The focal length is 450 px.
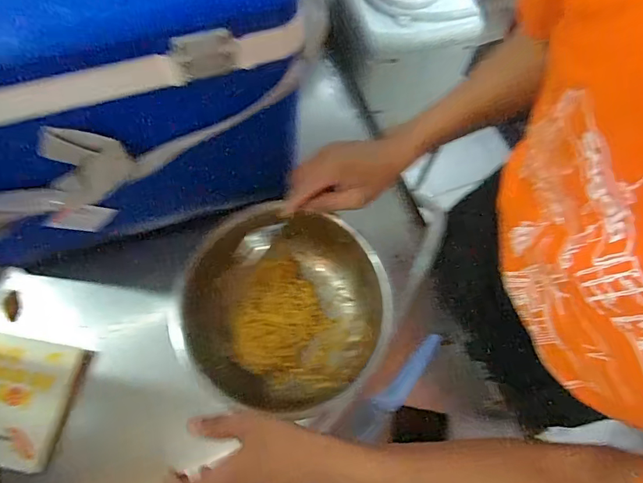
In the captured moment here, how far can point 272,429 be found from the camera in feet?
1.427

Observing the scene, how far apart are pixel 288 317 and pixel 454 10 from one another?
2.060ft

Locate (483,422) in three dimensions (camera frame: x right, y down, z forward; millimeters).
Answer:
(216, 240, 595)

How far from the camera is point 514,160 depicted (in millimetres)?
448

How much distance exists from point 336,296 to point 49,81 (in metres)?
0.443

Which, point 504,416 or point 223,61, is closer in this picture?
point 223,61

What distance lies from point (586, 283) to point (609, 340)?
54 millimetres

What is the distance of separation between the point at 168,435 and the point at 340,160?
0.586 m

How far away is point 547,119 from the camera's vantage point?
1.164 ft

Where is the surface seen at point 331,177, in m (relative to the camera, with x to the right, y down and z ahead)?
(0.012, -0.076, 0.523)

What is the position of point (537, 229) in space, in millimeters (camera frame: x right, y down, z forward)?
(186, -10, 384)

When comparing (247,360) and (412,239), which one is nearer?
(247,360)

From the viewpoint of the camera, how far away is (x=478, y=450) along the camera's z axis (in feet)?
1.351

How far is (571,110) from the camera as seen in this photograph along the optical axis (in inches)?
12.34

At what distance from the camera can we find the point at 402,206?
73.3 cm

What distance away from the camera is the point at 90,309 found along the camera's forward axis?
0.654 m

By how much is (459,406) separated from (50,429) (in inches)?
21.43

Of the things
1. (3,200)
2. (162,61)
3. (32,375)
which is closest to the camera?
(162,61)

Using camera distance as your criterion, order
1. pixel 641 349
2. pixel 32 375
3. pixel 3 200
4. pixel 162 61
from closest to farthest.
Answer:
pixel 641 349, pixel 162 61, pixel 3 200, pixel 32 375

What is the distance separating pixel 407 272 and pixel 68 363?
1.641ft

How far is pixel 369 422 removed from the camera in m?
0.593

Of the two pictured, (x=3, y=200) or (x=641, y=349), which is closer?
(x=641, y=349)

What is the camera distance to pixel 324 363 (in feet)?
2.037
